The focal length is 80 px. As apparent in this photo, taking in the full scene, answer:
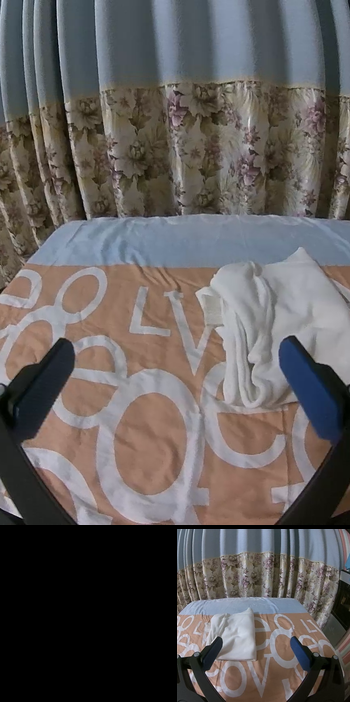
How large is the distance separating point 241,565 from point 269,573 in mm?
289

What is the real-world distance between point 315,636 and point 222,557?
3.116 ft

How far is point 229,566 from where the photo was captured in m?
0.651

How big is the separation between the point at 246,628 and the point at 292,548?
2.551 ft

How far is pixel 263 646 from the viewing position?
12.16 inches

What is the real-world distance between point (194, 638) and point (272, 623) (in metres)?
0.412

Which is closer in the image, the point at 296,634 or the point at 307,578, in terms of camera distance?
the point at 296,634

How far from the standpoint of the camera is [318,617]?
82.8 cm

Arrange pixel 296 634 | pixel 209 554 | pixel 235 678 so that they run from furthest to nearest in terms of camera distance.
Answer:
pixel 209 554 > pixel 296 634 > pixel 235 678

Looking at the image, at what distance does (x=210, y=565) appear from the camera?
0.591 metres

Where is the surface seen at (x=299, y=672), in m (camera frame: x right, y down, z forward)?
(0.128, 0.193, 0.212)

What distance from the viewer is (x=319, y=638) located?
334 millimetres

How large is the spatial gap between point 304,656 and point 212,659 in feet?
0.333

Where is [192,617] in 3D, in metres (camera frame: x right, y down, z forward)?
(-0.485, 0.017, 0.406)

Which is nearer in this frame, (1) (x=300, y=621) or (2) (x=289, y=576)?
(1) (x=300, y=621)

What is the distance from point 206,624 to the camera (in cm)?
37.8

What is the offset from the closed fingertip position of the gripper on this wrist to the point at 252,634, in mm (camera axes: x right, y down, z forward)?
(-28, 37, 164)

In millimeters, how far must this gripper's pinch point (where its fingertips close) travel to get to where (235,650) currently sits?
172

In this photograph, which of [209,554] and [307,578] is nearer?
[209,554]

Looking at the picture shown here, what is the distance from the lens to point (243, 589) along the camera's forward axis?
776 millimetres

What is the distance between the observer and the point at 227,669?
21.1cm

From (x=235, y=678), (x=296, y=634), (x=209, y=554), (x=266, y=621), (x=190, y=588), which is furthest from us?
(x=190, y=588)

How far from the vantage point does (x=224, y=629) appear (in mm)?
306

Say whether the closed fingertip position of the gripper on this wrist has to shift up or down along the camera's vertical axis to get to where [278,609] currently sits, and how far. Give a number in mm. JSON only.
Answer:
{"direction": "up", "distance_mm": 75}

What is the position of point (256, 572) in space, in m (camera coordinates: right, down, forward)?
(-0.060, -0.430, 0.741)

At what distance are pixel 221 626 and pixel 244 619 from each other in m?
0.109

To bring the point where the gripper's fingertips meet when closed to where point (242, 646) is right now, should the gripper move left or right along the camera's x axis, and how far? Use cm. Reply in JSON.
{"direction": "left", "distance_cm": 5.9}
